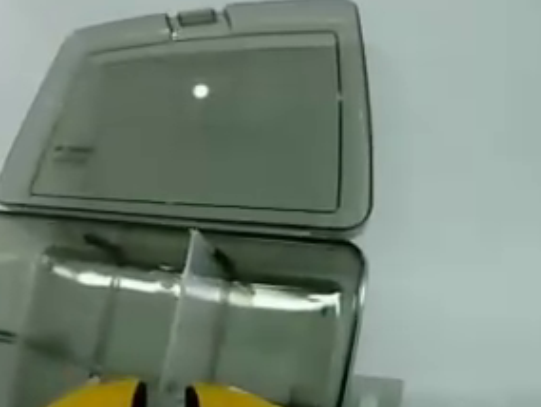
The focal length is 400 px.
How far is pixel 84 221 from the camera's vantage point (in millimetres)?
144

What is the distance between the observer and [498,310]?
14.3 cm

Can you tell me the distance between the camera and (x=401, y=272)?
0.156 metres

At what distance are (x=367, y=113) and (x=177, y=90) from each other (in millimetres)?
87

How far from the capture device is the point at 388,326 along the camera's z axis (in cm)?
15.0

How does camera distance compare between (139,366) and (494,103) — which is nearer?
(139,366)

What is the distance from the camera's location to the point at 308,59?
173mm

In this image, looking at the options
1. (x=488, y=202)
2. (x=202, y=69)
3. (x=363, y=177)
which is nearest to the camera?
(x=363, y=177)

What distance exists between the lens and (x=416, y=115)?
180 millimetres

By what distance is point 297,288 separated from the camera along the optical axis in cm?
15.9

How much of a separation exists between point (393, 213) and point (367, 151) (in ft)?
0.125

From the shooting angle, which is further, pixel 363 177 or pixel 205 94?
pixel 205 94

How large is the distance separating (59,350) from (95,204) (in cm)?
7.5

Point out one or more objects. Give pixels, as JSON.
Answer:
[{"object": "clear divider", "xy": [179, 312]}]

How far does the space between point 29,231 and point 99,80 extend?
0.281 feet

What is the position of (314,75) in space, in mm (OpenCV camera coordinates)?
(21, -55, 169)

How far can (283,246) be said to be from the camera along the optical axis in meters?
0.134

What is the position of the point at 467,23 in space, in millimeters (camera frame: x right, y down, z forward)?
(119, -98, 194)
